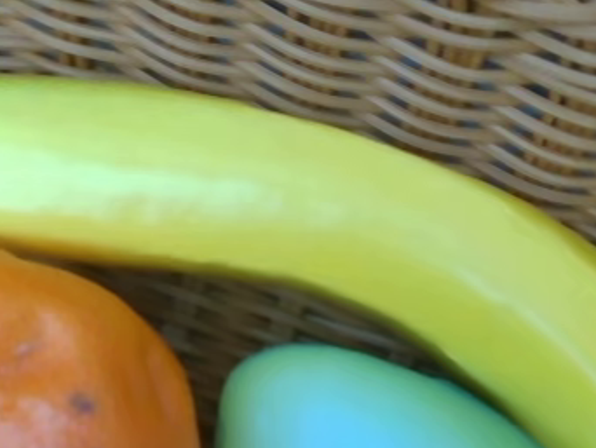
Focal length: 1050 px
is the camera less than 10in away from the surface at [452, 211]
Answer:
yes
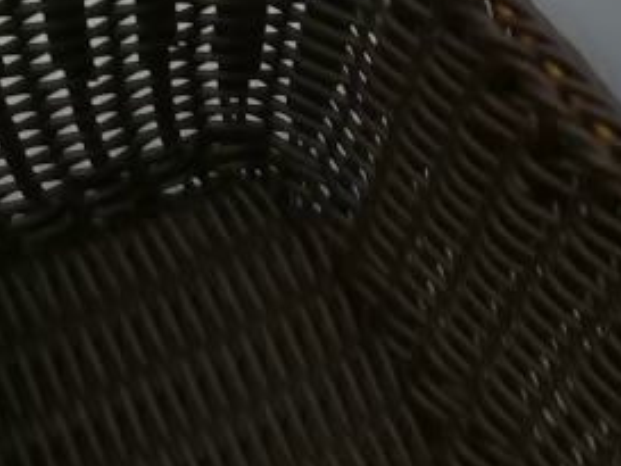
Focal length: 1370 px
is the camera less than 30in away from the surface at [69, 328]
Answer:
yes
